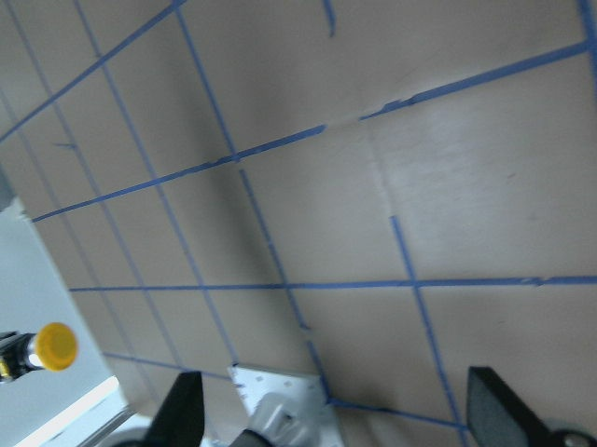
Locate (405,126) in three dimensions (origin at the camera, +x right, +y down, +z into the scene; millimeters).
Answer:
(125, -116, 517)

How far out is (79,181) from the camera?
40.80 inches

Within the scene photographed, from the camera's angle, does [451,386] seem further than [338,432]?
No

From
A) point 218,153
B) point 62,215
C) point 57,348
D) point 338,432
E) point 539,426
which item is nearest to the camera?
point 539,426

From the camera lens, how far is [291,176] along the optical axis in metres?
0.650

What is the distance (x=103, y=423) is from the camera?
1.462m

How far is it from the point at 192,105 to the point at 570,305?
60.4 cm

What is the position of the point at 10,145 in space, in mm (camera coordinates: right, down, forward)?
(-794, -214, 1184)

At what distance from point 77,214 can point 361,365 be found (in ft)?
2.679

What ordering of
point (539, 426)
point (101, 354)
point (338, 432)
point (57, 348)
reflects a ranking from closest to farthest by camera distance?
point (539, 426) < point (57, 348) < point (338, 432) < point (101, 354)

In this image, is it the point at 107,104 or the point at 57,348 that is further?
the point at 107,104

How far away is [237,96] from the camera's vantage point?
0.648 m

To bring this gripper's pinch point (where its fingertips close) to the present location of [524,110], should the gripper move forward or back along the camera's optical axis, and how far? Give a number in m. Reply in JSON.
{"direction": "forward", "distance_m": 0.278}

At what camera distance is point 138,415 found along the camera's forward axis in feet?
4.723

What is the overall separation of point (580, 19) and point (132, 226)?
2.900 feet

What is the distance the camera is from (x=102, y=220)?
104.8cm

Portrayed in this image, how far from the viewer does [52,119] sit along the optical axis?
0.992 metres

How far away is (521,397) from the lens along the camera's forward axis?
569mm

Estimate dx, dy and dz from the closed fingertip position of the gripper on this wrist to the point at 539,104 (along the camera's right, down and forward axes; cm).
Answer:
(22.5, -17.6, 26.8)

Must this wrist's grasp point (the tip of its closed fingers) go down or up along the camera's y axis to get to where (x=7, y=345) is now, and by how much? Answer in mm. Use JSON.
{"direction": "down", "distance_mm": 59}

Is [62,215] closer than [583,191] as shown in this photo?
No

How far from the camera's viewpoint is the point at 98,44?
791mm

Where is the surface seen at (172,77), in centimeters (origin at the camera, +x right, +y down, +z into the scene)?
(-21.1, -24.0, 71.3)

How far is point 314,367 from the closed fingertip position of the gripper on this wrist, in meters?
0.669

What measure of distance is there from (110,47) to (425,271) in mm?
663

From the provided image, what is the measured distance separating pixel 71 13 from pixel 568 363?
3.192ft

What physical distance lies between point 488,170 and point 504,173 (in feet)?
0.054
